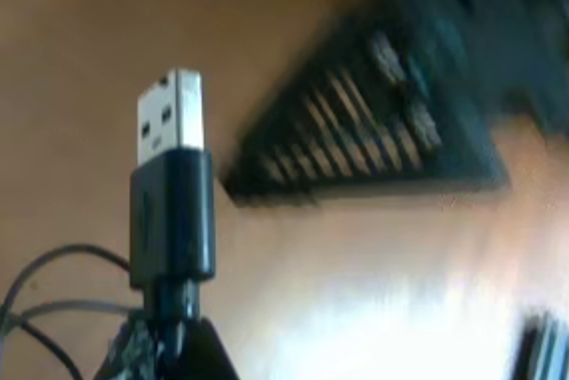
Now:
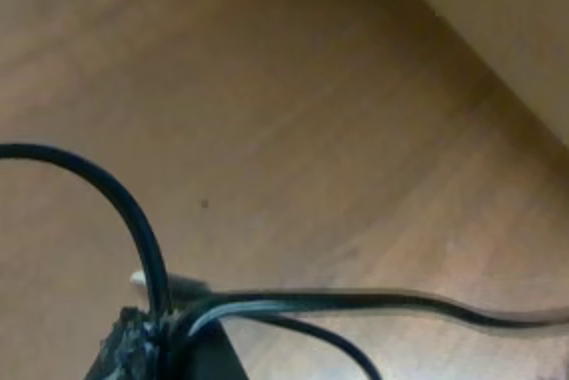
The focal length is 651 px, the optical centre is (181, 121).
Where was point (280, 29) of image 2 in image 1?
out of view
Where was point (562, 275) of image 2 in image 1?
hidden
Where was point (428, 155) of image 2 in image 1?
hidden
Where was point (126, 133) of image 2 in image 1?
[79, 61]
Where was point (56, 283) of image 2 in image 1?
[43, 188]
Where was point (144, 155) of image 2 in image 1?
[98, 77]
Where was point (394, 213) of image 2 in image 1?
hidden
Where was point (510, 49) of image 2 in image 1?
out of view
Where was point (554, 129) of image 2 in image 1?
hidden
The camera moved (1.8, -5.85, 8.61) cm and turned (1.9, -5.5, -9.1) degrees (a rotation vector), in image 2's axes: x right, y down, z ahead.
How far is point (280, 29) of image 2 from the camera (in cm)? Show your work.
Match in image 1: out of view, so can't triangulate
Depth by eye ≈ 70.4 cm
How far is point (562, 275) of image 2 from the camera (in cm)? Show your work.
Match in image 1: hidden, so can't triangulate
Depth by eye ≈ 68.4 cm
